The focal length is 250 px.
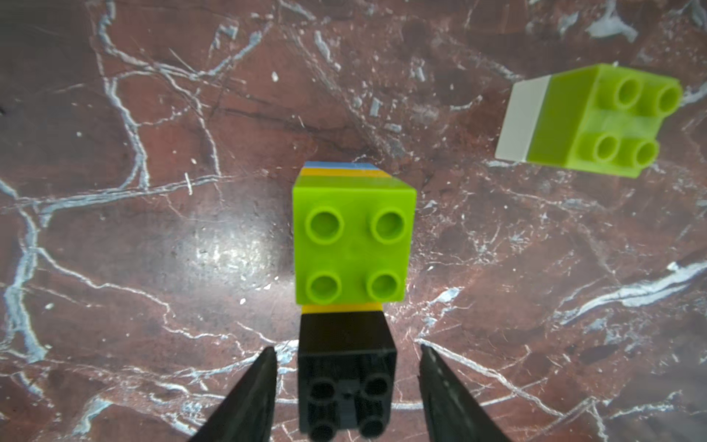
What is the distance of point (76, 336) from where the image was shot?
0.13 metres

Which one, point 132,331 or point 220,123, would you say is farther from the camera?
point 132,331

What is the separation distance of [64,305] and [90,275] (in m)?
0.02

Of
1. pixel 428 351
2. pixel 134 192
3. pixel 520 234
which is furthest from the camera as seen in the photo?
pixel 520 234

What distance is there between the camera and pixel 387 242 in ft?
0.20

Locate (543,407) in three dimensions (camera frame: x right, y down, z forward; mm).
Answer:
(145, 131, 183)

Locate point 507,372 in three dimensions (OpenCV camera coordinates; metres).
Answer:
(0.109, 0.099, 0.169)

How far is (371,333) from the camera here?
3.32 inches

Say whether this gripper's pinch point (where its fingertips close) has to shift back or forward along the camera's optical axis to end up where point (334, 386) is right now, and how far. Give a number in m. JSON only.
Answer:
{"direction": "back", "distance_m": 0.022}

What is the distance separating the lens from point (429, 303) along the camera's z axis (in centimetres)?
14.6

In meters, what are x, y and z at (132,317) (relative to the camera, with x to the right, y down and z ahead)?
(-0.111, 0.048, 0.128)

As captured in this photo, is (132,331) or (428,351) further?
(132,331)

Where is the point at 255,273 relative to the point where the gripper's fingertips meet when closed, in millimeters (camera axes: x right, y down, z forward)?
(-49, -23, 33)

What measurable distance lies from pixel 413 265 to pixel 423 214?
28 millimetres

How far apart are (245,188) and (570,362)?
0.780 feet

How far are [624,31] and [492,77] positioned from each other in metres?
0.07

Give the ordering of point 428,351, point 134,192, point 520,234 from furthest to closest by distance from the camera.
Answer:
point 520,234, point 134,192, point 428,351

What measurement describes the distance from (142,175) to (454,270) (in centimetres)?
16.1

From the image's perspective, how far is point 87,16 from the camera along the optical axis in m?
0.09

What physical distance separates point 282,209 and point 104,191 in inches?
3.03

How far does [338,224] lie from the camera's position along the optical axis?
0.06 meters

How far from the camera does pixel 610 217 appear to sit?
0.468 feet

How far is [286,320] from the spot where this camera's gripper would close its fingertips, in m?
0.06

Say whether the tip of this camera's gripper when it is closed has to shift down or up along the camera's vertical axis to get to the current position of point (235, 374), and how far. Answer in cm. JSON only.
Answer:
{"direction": "down", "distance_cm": 3.5}

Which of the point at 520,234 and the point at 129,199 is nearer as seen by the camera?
the point at 129,199

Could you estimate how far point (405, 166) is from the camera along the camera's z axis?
121mm

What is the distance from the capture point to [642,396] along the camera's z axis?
192 mm
